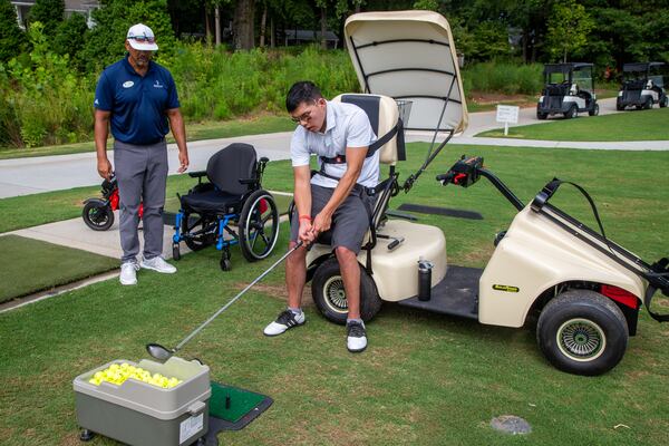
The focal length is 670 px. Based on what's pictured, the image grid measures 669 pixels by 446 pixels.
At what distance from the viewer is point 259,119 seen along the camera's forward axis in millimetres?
17594

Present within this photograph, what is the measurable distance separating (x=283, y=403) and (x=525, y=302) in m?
1.42

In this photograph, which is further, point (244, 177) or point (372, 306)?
point (244, 177)

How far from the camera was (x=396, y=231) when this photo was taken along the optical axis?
15.2ft

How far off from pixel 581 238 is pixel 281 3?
32.4 meters

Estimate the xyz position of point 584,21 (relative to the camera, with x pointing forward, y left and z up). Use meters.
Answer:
(34.28, -12.74, 10.24)

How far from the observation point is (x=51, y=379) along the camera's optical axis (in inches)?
136

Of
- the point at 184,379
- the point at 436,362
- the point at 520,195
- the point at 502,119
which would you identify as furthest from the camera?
the point at 502,119

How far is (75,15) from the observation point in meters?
24.7

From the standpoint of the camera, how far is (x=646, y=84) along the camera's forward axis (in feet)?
76.2

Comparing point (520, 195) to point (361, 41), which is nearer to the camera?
point (361, 41)

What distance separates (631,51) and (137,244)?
121 feet

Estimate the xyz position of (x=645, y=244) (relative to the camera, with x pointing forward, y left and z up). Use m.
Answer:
(6.11, -2.82, -0.20)

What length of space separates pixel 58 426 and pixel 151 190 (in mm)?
2402

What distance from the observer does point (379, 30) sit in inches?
206

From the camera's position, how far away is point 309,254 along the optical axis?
440 cm

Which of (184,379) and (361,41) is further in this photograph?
(361,41)

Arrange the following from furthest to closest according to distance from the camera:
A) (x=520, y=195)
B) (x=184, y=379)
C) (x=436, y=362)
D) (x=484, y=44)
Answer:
(x=484, y=44) → (x=520, y=195) → (x=436, y=362) → (x=184, y=379)

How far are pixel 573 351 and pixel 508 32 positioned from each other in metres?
38.9

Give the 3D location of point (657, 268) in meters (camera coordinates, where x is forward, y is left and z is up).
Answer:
(3.66, -1.75, -0.25)

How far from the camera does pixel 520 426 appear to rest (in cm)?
310

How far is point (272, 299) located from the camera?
15.6 ft

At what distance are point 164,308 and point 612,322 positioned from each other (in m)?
2.77
